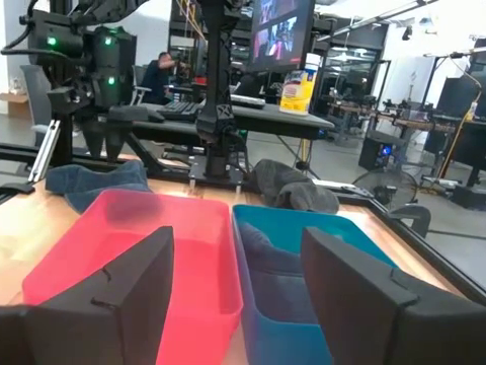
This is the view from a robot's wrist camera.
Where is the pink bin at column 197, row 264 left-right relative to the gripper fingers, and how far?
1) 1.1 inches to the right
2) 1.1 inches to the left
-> 2
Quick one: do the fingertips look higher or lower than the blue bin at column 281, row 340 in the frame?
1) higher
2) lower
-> 1
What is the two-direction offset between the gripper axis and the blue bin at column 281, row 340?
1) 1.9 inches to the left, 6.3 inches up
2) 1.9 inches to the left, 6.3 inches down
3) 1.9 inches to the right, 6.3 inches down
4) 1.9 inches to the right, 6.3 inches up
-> 3
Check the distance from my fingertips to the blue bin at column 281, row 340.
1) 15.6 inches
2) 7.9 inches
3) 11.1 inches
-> 2
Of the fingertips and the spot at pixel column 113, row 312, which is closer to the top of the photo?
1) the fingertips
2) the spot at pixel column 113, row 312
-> 1
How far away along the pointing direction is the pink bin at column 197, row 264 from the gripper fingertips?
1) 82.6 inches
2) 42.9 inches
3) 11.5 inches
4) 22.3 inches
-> 3
